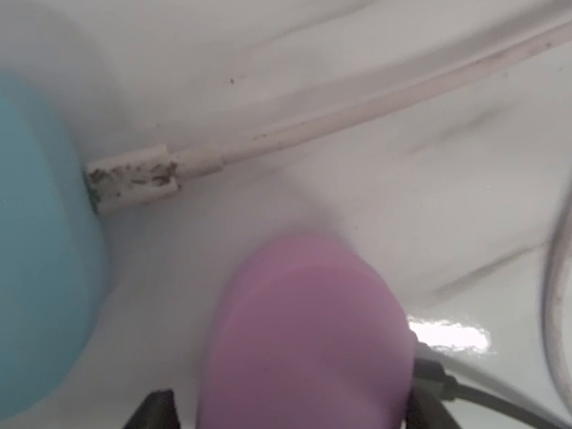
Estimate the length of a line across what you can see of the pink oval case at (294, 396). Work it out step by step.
Actual span ≈ 3.9 cm
Edges: (203, 377), (402, 420)
Apparent span = √((402 - 203)² + (420 - 377)²) = 204 px
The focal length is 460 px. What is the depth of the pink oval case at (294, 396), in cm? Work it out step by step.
Distance from the camera = focal length × actual span / apparent span = 460 × 3.9 / 204 = 8.8 cm
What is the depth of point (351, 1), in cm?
10.0
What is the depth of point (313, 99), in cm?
10.2
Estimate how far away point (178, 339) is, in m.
0.106
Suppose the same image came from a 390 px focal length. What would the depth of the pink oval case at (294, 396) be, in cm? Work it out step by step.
Distance from the camera = focal length × actual span / apparent span = 390 × 3.9 / 204 = 7.5 cm
